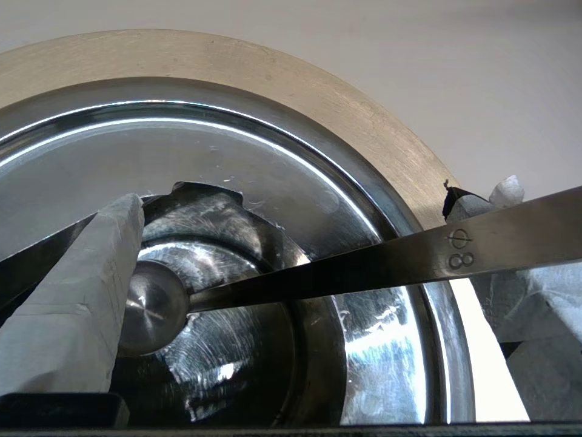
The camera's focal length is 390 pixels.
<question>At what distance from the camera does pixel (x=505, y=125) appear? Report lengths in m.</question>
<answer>Around 0.212 m.</answer>
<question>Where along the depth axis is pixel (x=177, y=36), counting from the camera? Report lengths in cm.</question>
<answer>Around 17.6 cm.</answer>
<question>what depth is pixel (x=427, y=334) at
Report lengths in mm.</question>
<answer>Around 165 mm.</answer>
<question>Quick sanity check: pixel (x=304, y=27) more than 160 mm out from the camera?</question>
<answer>Yes.</answer>
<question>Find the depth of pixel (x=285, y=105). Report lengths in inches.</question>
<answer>Around 7.0 in.</answer>
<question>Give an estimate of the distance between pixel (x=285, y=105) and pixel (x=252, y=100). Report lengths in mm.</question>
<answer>Around 15 mm.</answer>
